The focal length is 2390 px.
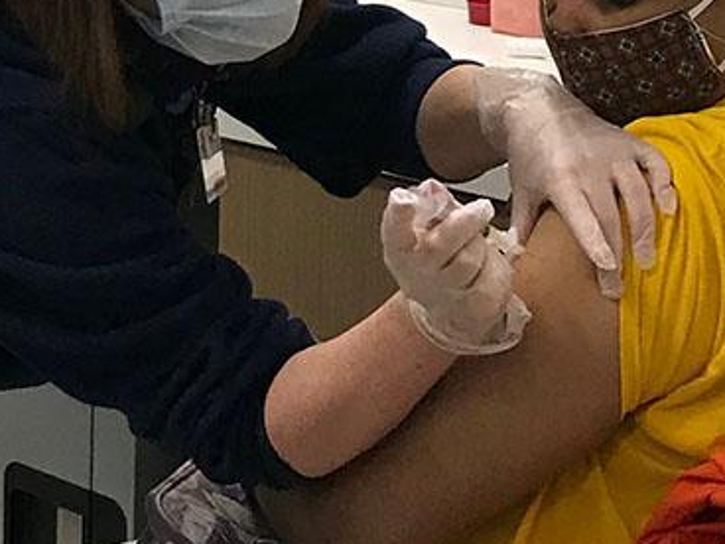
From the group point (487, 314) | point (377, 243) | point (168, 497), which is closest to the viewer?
point (487, 314)

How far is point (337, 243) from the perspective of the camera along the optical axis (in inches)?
94.4

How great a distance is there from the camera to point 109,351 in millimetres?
1479

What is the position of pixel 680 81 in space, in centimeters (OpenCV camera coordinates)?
(21, -12, 155)

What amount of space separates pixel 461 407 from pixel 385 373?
6 cm

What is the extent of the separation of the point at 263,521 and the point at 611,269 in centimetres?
33

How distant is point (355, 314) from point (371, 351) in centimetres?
95

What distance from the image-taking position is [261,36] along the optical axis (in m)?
1.59

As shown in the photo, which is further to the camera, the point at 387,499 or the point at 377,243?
the point at 377,243

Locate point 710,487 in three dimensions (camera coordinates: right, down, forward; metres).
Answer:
(0.20, 0.12, 1.38)

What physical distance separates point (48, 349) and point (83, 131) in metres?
0.14

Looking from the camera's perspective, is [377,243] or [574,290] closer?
[574,290]

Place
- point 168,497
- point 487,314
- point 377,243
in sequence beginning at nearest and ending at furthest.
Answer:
point 487,314 < point 168,497 < point 377,243

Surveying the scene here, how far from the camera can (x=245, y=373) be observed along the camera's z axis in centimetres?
150

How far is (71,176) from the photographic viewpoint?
4.80 ft

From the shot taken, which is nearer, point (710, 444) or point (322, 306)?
point (710, 444)

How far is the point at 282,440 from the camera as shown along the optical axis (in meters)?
1.50

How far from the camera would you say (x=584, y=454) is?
149cm

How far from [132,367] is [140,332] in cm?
3

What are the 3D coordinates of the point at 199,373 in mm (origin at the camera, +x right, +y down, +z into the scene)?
(-103, 64, 1502)

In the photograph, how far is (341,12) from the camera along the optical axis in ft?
6.05

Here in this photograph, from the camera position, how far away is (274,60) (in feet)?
5.91

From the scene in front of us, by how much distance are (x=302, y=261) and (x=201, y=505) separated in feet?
2.74
